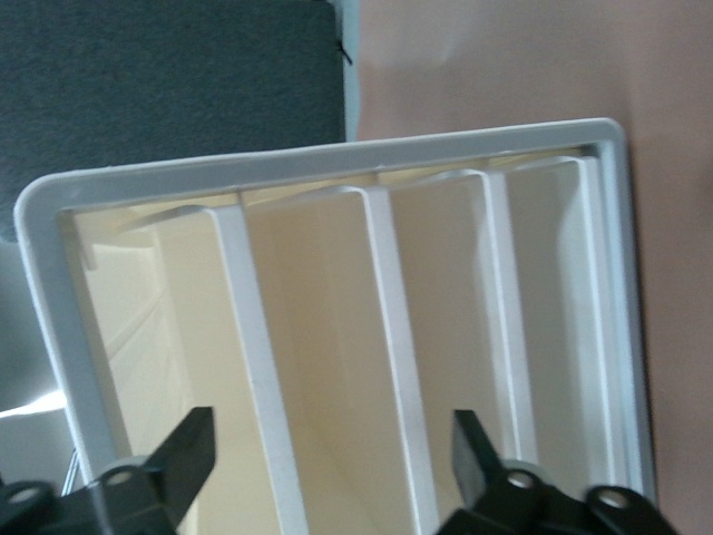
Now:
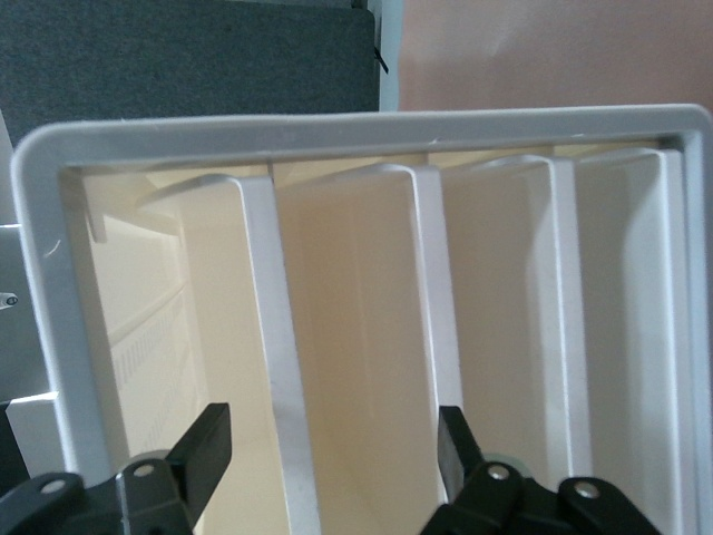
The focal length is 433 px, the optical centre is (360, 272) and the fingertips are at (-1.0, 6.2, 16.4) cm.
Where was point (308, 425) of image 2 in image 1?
[287, 419]
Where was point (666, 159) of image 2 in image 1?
[585, 165]
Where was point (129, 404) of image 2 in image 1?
[126, 407]
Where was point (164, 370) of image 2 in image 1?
[152, 375]
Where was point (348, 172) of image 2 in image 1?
[308, 193]
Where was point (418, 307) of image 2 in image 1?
[378, 308]
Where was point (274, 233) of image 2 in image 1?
[246, 253]
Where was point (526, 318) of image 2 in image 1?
[474, 309]
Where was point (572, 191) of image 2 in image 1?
[504, 199]
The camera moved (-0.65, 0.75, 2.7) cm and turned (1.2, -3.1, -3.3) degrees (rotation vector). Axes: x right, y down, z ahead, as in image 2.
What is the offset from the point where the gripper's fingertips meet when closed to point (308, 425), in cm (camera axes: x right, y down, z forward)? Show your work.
In image 1: (287, 419)
Lens distortion: small
Corrected for the turn = (287, 419) rotated by (-1.2, 3.1, 3.3) degrees = (302, 424)
Disparity in x = 302 - 308 = -6 px, too small to triangulate
Depth by eye ≈ 16.2 cm
Right of the camera = (x - centre x) · depth / focal length = (308 - 360) · 16.2 / 433 = -1.9 cm
Down from the camera = (y - centre y) · depth / focal length = (425 - 272) · 16.2 / 433 = 5.7 cm
Offset = (right, down, depth) - fingertips = (-1.9, 5.7, 16.2) - (-1.0, 6.2, 16.4) = (-0.9, -0.5, -0.2) cm
Is that point where the fingertips would close? yes
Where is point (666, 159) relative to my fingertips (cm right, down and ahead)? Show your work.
In image 1: (585, 165)
Lens distortion: small
Corrected for the turn = (585, 165) rotated by (-1.2, 3.1, 3.3) degrees = (620, 186)
Disparity in x = 620 - 666 = -46 px
Pixels from centre = 620 - 360 = 260 px
Depth = (focal length · move right - pixels from centre · move ahead) / disparity = (433 · (-0.65) - 260 · 2.7) / (-46) = (-281.45 - 702) / (-46) = -983.45 / (-46) = 21.4 cm
Right of the camera ≈ 15.3 cm
Down from the camera ≈ -5.6 cm
Offset = (right, down, depth) - fingertips = (15.3, -5.6, 21.4) - (-1.0, 6.2, 16.4) = (16.3, -11.8, 5.0) cm
Is that point where the fingertips would close? no
